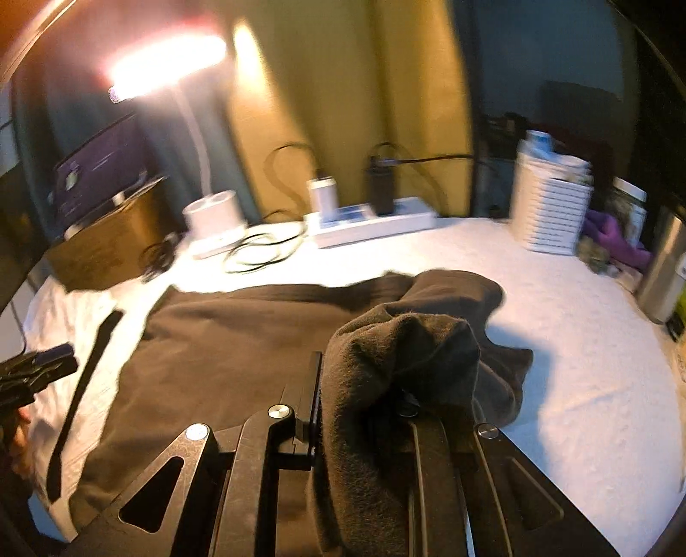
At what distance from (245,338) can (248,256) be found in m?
0.166

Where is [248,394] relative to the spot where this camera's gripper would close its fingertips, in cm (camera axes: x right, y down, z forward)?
(-8.0, 5.1, 7.2)

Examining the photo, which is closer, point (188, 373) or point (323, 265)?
point (188, 373)

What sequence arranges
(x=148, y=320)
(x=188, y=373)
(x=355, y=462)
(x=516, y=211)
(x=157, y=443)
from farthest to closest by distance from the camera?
(x=516, y=211), (x=148, y=320), (x=188, y=373), (x=157, y=443), (x=355, y=462)

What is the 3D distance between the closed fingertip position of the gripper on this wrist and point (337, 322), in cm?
12.0

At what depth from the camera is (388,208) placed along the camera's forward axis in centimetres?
36.2

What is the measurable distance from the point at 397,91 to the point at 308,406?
0.380m

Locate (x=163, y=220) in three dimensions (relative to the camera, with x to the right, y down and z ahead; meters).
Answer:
(-0.347, -0.138, 0.414)

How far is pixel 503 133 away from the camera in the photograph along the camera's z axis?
10.70 inches

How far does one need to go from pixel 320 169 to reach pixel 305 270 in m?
0.150

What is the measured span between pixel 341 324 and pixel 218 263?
239 mm

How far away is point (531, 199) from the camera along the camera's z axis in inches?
10.89

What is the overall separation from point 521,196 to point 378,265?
249mm

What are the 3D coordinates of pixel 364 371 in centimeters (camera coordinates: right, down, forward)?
(0.7, 2.3, 7.4)

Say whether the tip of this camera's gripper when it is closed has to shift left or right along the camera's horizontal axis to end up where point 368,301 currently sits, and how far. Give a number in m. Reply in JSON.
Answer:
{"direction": "right", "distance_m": 0.026}

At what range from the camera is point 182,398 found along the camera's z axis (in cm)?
18.8

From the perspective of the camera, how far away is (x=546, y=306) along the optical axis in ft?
0.763

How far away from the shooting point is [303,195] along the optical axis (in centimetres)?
39.9

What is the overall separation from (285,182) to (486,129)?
315 millimetres

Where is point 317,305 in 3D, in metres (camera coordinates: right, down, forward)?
(-0.025, 0.014, 0.266)

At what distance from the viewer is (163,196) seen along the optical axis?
1.313 ft

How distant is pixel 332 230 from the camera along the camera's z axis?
1.169 feet

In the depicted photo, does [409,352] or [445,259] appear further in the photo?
[445,259]

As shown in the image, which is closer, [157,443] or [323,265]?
[157,443]

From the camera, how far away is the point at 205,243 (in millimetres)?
402

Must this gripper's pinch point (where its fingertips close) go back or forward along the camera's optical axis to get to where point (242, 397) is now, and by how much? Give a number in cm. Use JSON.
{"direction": "forward", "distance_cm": 7.0}

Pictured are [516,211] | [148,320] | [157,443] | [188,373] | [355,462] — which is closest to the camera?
[355,462]
